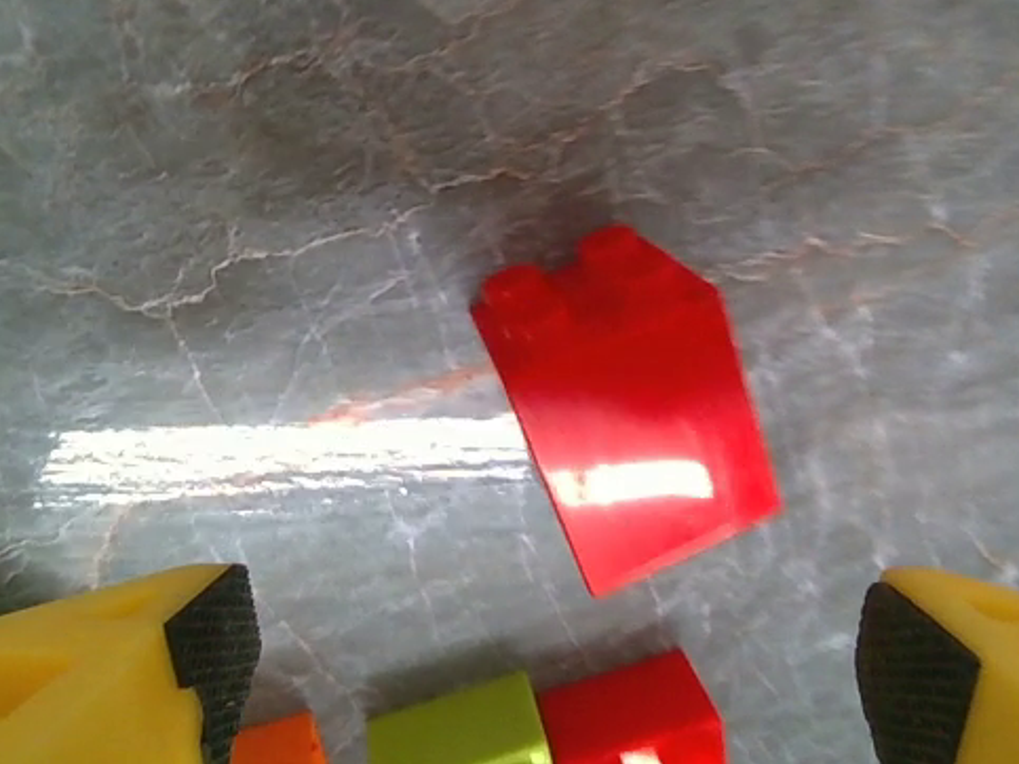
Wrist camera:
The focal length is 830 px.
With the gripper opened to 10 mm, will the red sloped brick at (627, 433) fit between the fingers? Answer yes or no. No.
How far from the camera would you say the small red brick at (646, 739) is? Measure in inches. About 6 in.
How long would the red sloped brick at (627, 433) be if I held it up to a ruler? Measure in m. About 0.05 m.
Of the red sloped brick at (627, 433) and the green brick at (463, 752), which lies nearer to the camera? The red sloped brick.
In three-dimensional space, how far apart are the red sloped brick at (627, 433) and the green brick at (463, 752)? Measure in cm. About 7 cm.
